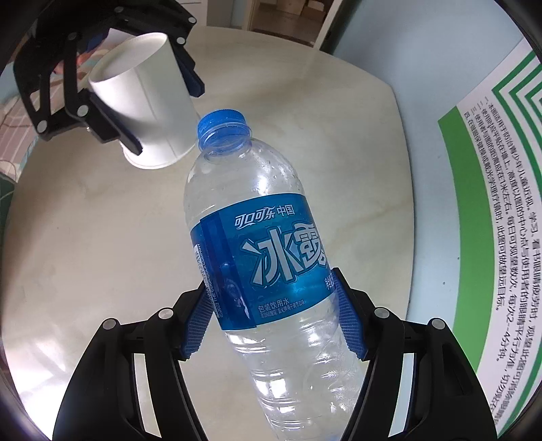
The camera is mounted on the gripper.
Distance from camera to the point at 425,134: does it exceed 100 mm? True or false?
True.

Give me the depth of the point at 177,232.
About 19.4 cm.

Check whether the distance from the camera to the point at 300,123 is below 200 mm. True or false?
False.

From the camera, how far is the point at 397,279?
About 22.8 cm.

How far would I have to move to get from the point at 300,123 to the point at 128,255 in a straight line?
About 26.8 cm.

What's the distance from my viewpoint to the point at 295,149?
About 24.7 cm.

